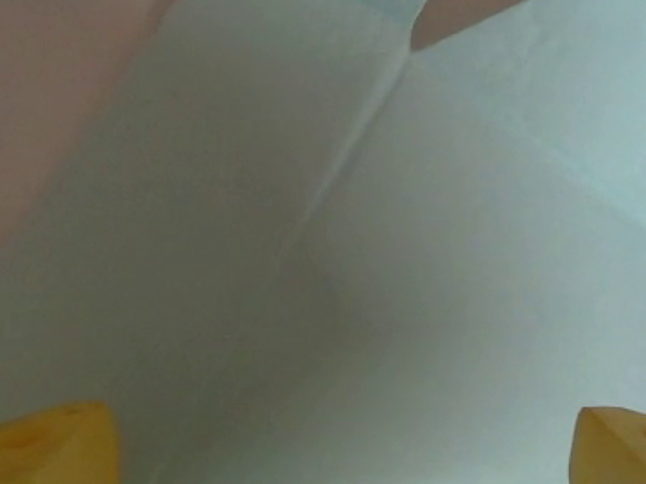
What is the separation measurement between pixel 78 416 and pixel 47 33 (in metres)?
0.066

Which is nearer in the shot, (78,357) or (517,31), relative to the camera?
(78,357)

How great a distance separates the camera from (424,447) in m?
0.135

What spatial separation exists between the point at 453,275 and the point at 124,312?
0.062 metres

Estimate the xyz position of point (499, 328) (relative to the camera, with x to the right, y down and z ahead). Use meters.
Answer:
(0.035, 0.017, 0.142)

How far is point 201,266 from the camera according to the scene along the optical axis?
12.4 cm

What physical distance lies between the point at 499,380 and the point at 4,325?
0.090m

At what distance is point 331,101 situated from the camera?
5.24 inches

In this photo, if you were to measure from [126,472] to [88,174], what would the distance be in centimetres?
4.9

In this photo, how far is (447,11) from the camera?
14.2cm

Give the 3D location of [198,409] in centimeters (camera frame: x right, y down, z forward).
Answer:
(-2.1, 2.8, 12.2)

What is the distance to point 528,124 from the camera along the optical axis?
147 millimetres

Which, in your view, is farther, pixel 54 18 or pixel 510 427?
pixel 510 427

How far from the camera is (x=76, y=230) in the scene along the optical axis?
118mm

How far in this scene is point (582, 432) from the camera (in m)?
0.093

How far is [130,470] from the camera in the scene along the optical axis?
0.118m

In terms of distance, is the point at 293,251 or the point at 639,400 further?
the point at 639,400

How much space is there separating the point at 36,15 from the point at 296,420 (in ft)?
0.271

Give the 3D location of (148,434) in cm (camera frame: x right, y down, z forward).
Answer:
(-2.9, 3.1, 12.0)

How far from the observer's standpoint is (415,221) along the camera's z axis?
13.7 centimetres

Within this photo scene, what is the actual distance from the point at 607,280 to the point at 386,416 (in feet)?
0.187
